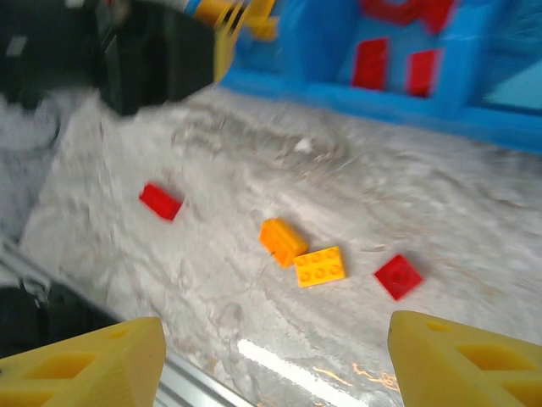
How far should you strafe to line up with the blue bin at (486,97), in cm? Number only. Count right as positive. 19.6
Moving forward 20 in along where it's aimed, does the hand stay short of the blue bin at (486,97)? No.
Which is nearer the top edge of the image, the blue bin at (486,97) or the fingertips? The blue bin at (486,97).
